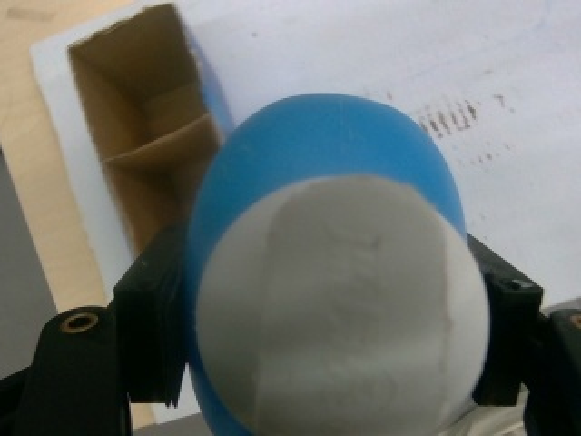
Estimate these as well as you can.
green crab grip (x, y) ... no green crab grip in view
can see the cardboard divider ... yes
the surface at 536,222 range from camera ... 46.1cm
